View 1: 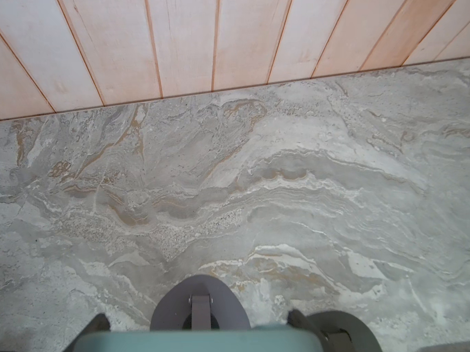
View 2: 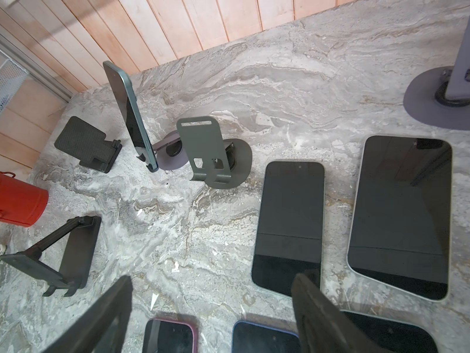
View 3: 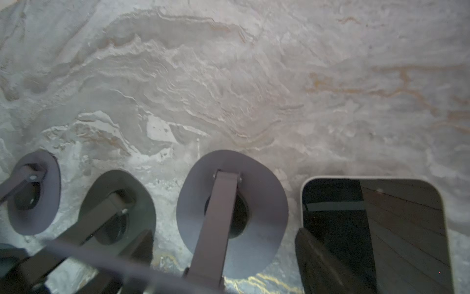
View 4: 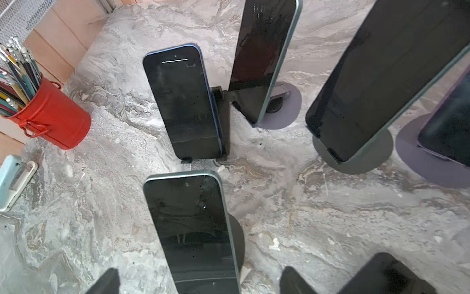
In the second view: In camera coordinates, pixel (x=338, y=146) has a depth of twenty-seven centimetres.
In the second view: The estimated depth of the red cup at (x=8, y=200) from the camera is thirty-six centimetres.
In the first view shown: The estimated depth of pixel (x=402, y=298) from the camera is twenty-three centimetres.
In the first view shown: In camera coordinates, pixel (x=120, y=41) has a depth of twenty-four centimetres.
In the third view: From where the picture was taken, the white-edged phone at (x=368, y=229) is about ten centimetres away.
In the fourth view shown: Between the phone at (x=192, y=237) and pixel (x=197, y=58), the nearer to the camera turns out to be the phone at (x=192, y=237).
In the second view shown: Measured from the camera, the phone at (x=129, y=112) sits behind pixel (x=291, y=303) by four centimetres.
